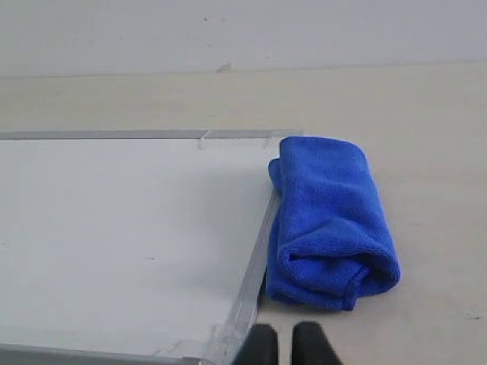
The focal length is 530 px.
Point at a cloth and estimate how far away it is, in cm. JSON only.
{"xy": [331, 221], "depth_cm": 37.3}
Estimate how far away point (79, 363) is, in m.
0.308
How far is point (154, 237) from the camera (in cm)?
42.9
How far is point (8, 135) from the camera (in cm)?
60.8
